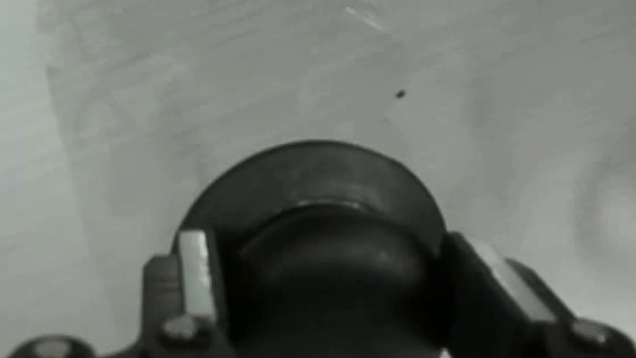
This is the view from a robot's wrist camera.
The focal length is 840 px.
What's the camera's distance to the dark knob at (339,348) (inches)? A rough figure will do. 6
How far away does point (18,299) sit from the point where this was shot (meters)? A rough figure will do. 0.34
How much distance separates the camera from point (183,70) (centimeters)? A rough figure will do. 32
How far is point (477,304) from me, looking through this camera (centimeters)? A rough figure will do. 16
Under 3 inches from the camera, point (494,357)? no
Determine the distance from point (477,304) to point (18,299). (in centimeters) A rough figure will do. 24
